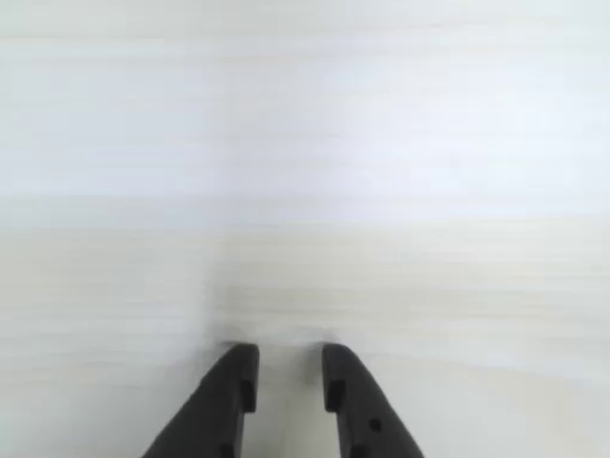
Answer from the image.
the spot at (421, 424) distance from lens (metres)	0.138
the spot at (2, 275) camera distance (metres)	0.121
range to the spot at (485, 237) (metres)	0.138
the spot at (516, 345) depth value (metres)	0.140
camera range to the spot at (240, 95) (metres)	0.129
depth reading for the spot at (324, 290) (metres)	0.133
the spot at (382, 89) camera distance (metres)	0.134
